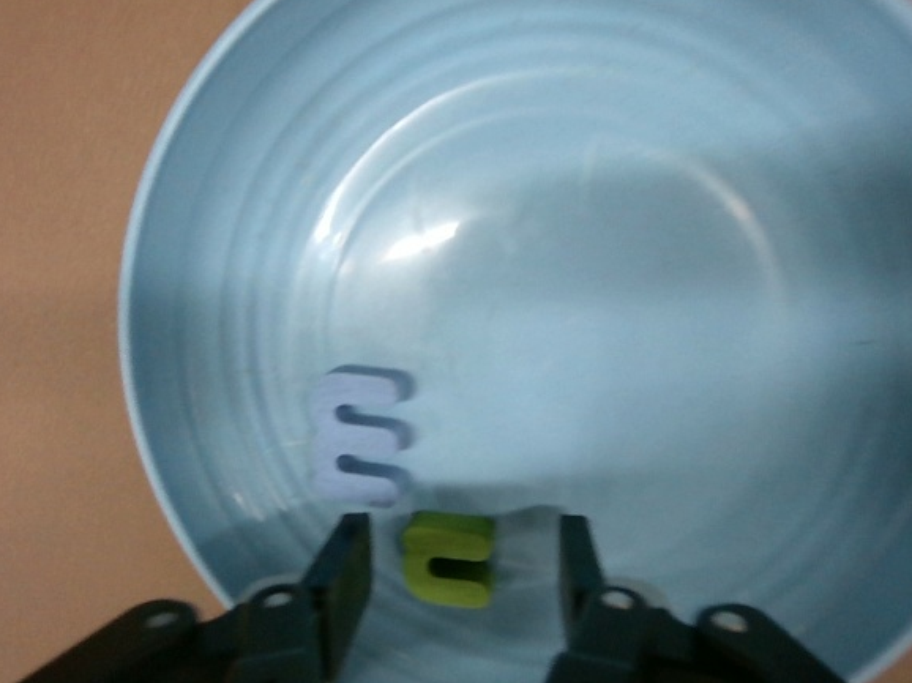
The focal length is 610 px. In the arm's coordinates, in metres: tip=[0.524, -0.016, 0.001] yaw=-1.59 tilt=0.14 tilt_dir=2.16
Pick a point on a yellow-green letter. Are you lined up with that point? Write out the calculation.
Yellow-green letter: at (450, 557)
Spot straight below the gripper: (462, 569)
Offset right in the picture: about -0.004 m
Offset up in the picture: about 0.002 m
Picture right, in the arm's axes = (cos(yaw), sin(yaw)) = (cos(-1.59), sin(-1.59)) = (-0.019, -1.000)
Picture up, in the arm's axes = (-sin(yaw), cos(yaw)) = (1.000, -0.019)
Move = offset right * picture right + offset up * picture up = -0.004 * (-0.019, -1.000) + 0.002 * (1.000, -0.019) = (0.002, 0.004) m
New position = tip + move = (0.524, -0.016) + (0.002, 0.004) = (0.526, -0.012) m
Length of the move = sqrt(0.002^2 + 0.004^2) = 0.004 m
Lined up (within 0.02 m)? 0.004 < 0.02, so yes
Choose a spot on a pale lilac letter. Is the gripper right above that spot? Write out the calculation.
Pale lilac letter: at (363, 436)
Spot straight below the gripper: (462, 569)
Offset right in the picture: about -0.025 m
Offset up in the picture: about 0.038 m
Picture right, in the arm's axes = (cos(yaw), sin(yaw)) = (cos(-1.59), sin(-1.59)) = (-0.019, -1.000)
Picture up, in the arm's axes = (-sin(yaw), cos(yaw)) = (1.000, -0.019)
Move = offset right * picture right + offset up * picture up = -0.025 * (-0.019, -1.000) + 0.038 * (1.000, -0.019) = (0.038, 0.024) m
New position = tip + move = (0.524, -0.016) + (0.038, 0.024) = (0.562, 0.008) m
Length of the move = sqrt(0.038^2 + 0.024^2) = 0.045 m
Lined up (within 0.02 m)? 0.045 >= 0.02, so no
